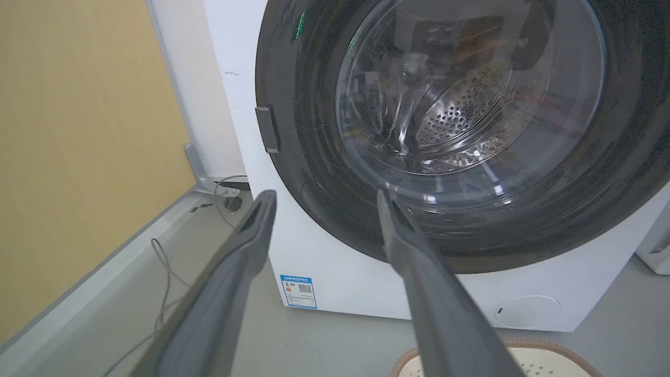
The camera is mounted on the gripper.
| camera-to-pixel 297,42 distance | 11.0 inches. |
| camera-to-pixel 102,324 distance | 24.8 inches. |
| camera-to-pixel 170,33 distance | 32.6 inches. |
